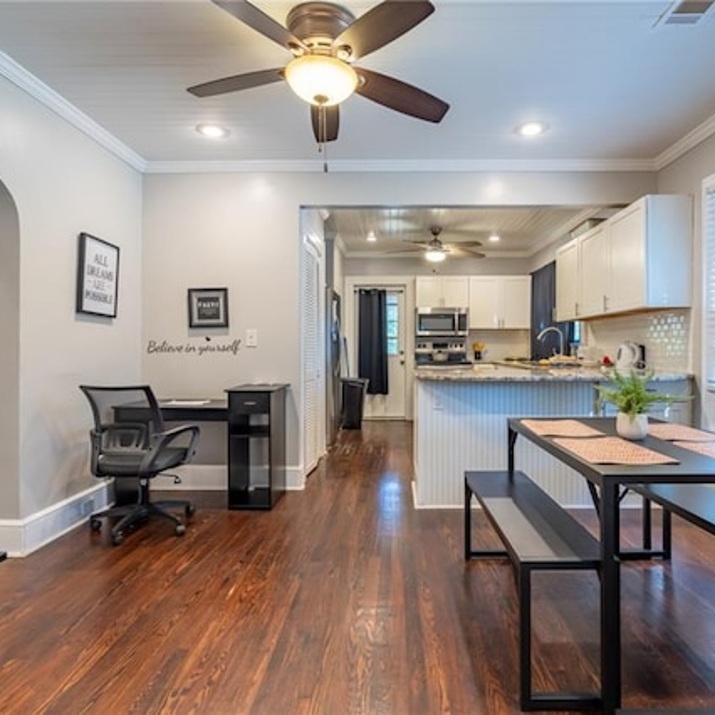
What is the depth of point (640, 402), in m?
1.97
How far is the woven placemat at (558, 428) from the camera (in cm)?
219.4
